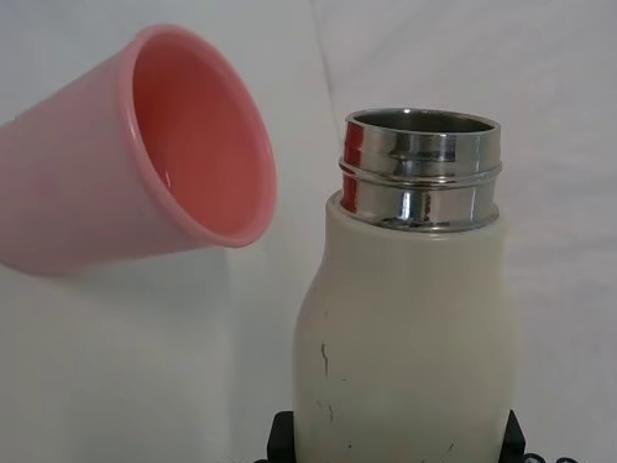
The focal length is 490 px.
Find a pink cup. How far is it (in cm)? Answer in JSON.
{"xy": [144, 160], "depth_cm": 11.9}
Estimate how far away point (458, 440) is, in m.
0.128
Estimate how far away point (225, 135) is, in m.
0.175
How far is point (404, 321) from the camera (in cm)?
11.6
